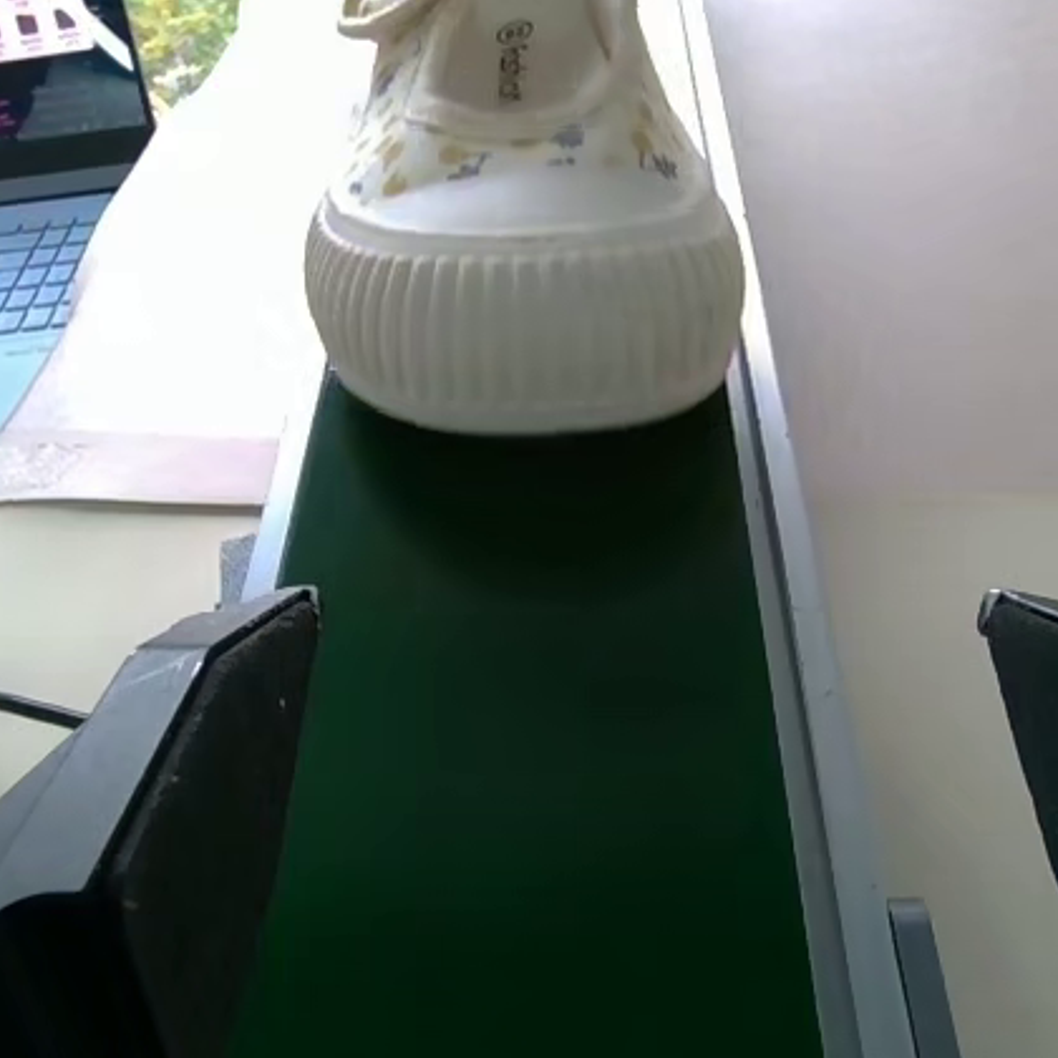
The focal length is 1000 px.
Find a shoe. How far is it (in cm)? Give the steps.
Position in the image: (522, 207)
Opposite edges: (321, 201), (721, 201)
Size in the image = 721 - 321 = 400 px
Physical size: about 8.0 cm
Distance from the camera = focal length * physical size / size in the image = 1000 * 8.0 / 400 = 20.0 cm
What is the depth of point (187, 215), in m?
0.364
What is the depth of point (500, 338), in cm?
18.3
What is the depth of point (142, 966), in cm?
6.1
